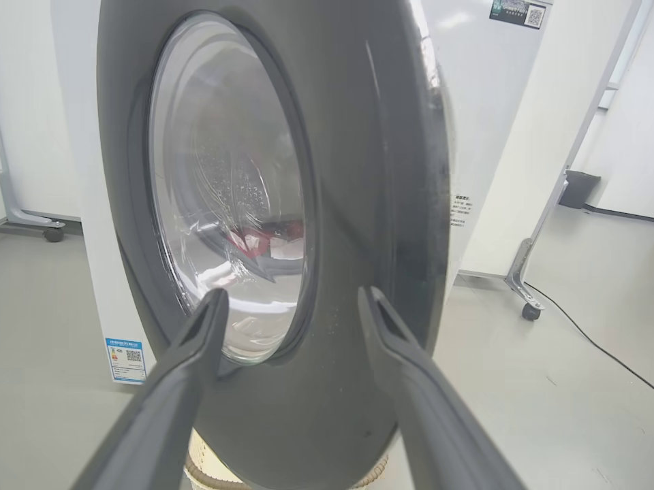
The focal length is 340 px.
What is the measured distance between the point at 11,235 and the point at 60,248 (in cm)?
14.4

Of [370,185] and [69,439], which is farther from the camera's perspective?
[69,439]

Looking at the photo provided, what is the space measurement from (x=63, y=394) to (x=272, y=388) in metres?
0.518

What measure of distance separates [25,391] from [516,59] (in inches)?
30.66

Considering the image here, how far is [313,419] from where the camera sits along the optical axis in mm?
147

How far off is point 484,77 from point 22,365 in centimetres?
76.4

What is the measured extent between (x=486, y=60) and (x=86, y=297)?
0.782 meters

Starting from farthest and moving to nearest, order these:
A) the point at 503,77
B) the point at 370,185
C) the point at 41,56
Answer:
the point at 41,56 → the point at 503,77 → the point at 370,185

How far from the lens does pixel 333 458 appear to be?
0.143m

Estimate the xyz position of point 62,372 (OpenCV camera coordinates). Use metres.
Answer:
(-0.433, 0.212, 0.494)

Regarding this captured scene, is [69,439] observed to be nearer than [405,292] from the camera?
No

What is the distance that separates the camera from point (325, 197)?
11.6 centimetres

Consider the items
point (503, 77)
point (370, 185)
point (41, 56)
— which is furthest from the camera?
point (41, 56)

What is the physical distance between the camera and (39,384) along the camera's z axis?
1.526 feet

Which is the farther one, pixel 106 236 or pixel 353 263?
pixel 106 236

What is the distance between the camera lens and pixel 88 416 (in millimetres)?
456

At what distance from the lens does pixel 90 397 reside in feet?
1.567

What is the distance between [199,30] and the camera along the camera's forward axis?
5.77 inches

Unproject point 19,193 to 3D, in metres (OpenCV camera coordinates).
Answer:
(-0.755, -0.126, 0.713)

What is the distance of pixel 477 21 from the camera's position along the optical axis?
318 millimetres

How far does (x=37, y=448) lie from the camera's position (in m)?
0.399

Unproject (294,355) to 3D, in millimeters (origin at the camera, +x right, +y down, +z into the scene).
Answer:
(-15, 49, 149)

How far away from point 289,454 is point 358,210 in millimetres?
129
